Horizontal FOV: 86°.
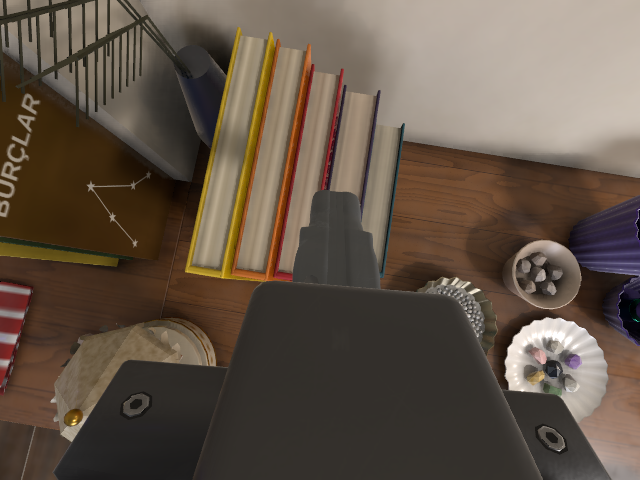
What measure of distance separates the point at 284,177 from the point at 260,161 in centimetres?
2.3

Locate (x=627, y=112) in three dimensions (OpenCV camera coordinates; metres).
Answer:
(0.342, -0.142, 0.383)

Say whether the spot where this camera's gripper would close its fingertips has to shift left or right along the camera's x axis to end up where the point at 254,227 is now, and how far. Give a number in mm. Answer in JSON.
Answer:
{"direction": "left", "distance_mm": 54}

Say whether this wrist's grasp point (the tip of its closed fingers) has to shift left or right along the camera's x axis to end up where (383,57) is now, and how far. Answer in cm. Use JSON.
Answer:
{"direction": "right", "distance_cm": 5.9}

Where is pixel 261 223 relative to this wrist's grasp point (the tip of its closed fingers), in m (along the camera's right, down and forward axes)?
(-0.049, 0.004, 0.077)

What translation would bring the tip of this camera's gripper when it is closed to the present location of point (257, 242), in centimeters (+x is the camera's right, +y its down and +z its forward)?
(-5.1, 1.8, 7.5)

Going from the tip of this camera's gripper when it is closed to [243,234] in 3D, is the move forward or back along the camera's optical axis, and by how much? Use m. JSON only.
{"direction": "forward", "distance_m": 0.076}

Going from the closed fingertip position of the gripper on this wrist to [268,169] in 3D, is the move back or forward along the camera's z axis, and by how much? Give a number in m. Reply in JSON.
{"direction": "forward", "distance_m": 0.082}

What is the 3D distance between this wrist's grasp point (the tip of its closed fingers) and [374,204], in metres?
0.163

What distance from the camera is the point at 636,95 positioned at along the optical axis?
35.4 cm

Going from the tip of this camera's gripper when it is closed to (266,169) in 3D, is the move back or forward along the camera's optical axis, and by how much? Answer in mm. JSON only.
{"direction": "forward", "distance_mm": 82}

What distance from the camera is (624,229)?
41.1cm

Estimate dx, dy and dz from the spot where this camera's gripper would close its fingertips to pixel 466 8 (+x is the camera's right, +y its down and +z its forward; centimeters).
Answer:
(11.4, -17.6, 11.7)

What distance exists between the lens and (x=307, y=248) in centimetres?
11.7

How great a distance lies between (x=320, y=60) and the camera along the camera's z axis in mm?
381

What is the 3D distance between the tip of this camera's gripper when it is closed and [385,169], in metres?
0.178

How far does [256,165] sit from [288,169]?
0.024m

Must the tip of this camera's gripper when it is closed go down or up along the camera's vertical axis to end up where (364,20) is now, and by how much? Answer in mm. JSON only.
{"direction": "up", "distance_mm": 185}

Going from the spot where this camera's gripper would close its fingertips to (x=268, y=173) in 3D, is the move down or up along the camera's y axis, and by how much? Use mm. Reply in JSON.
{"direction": "up", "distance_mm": 32}

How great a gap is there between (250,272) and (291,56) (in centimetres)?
16.6
